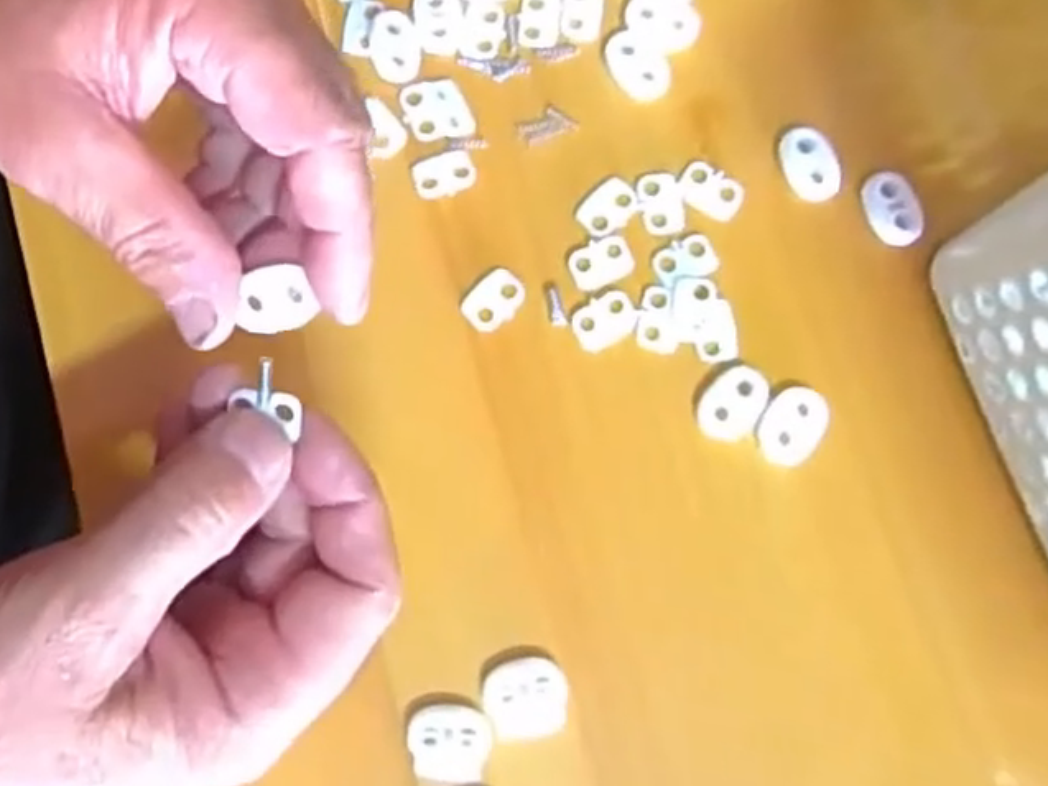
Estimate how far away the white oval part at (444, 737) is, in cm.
29.9
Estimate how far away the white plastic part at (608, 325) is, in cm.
32.4
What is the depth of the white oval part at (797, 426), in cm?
31.6
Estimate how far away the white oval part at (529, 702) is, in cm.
30.3
